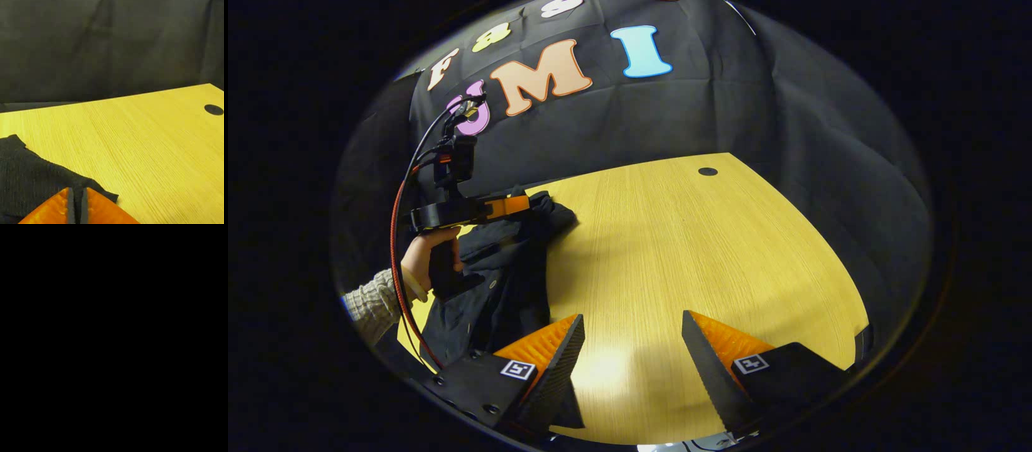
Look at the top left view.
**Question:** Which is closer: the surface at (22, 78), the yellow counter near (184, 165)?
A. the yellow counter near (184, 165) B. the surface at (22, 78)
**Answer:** A. the yellow counter near (184, 165)

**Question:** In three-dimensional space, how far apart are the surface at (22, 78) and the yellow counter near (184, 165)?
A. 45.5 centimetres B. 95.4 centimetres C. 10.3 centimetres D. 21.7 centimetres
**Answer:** A. 45.5 centimetres

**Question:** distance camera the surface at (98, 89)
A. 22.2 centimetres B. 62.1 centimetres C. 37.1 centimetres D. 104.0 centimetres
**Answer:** B. 62.1 centimetres

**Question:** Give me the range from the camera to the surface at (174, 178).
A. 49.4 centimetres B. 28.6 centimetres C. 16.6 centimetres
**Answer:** B. 28.6 centimetres

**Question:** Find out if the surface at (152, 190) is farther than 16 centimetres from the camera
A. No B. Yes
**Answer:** B. Yes

